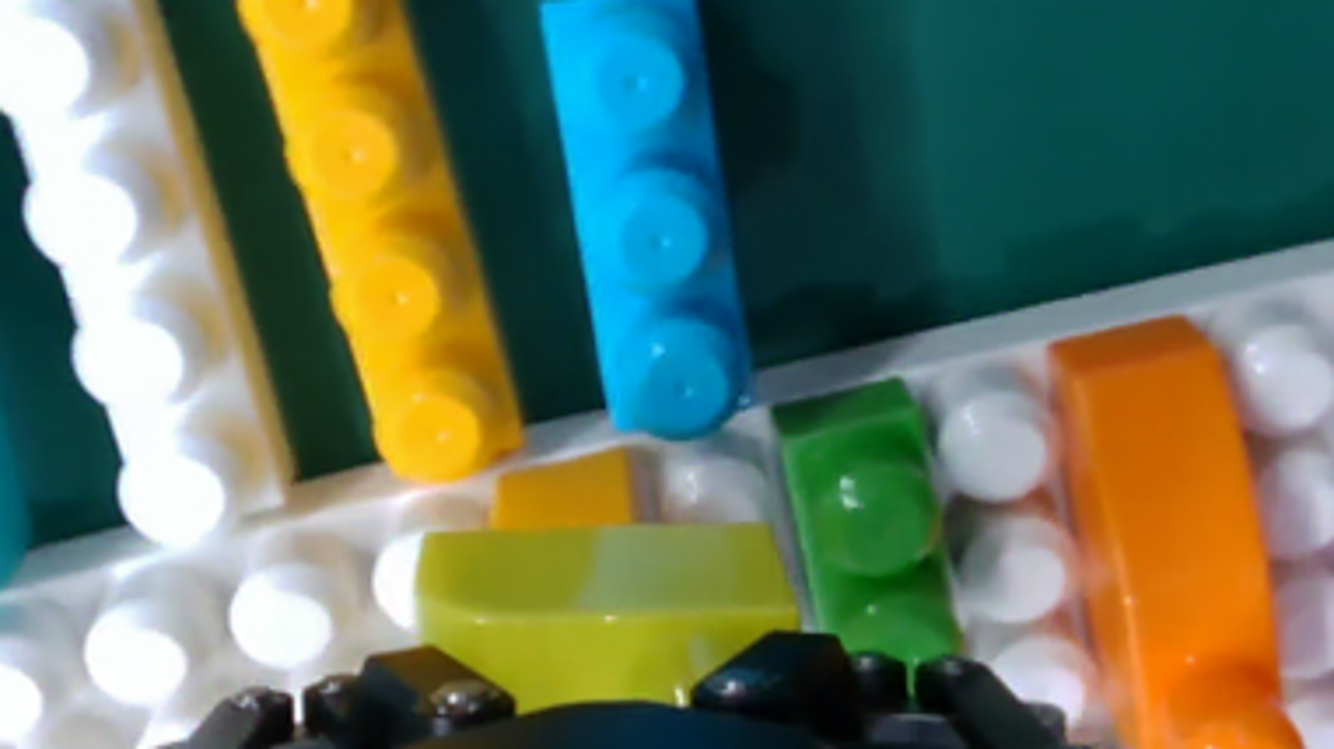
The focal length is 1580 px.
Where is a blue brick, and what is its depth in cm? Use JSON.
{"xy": [624, 50], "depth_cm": 30.2}
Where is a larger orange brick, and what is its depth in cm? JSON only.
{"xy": [1146, 404], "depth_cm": 33.7}
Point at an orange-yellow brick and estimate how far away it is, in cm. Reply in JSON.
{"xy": [579, 491], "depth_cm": 34.3}
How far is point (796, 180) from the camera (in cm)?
37.1
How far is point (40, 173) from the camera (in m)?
0.330
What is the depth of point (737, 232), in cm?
37.3
